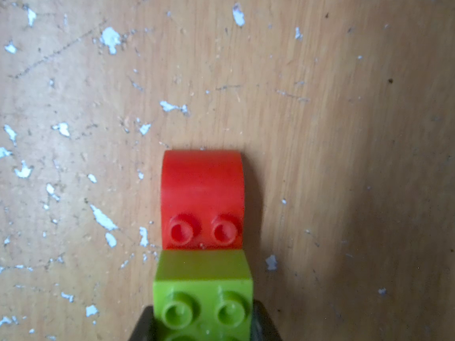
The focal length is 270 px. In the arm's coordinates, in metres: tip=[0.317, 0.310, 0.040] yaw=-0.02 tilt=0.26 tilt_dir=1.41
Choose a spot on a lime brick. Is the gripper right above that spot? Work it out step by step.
Lime brick: pixel (202, 303)
Spot straight below the gripper: (196, 319)
Offset right in the picture: about 0.002 m
Offset up in the picture: about 0.013 m
Picture right, in the arm's axes = (cos(yaw), sin(yaw)) = (cos(-0.02), sin(-0.02)) = (1.000, -0.020)
Picture up, in the arm's axes = (-sin(yaw), cos(yaw)) = (0.020, 1.000)
Move = offset right * picture right + offset up * picture up = 0.002 * (1.000, -0.020) + 0.013 * (0.020, 1.000) = (0.002, 0.013) m
Target = tip + move = (0.317, 0.310) + (0.002, 0.013) = (0.319, 0.323) m
Distance to move = sqrt(0.002^2 + 0.013^2) = 0.013 m
Lined up (within 0.02 m)? 0.013 < 0.02, so yes
